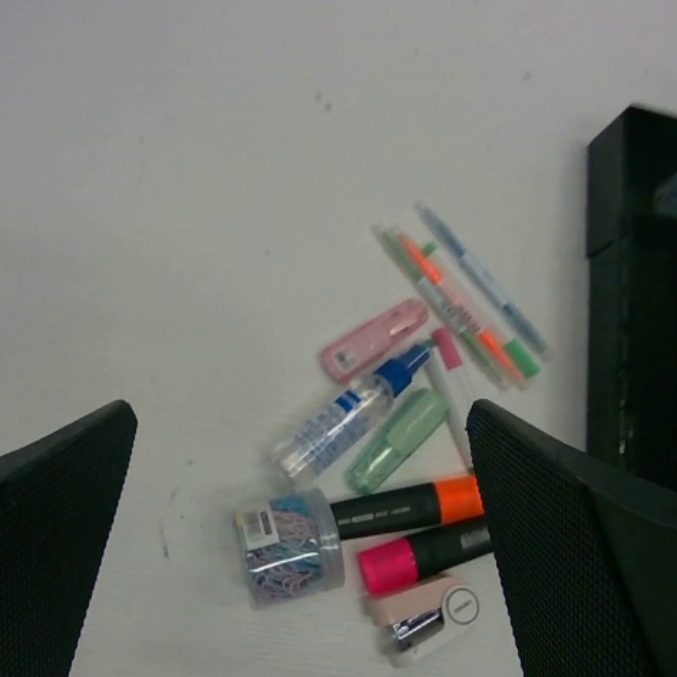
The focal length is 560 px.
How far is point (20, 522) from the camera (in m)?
0.097
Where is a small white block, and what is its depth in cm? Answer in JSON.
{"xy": [432, 620], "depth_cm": 33.8}
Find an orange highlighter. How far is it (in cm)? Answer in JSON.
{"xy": [410, 507], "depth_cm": 36.0}
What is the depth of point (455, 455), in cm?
38.7
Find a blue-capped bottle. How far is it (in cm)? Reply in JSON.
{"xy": [337, 419], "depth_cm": 35.0}
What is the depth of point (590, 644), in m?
0.082
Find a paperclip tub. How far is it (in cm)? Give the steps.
Position in the image: (287, 544)
Opposite edges: (280, 497), (301, 595)
Apparent size = sqrt((301 - 280)**2 + (595 - 497)**2) = 100 px
Actual size ~ 5.4 cm
Distance = focal length * actual size / apparent size = 560 * 5.4 / 100 = 30.2 cm
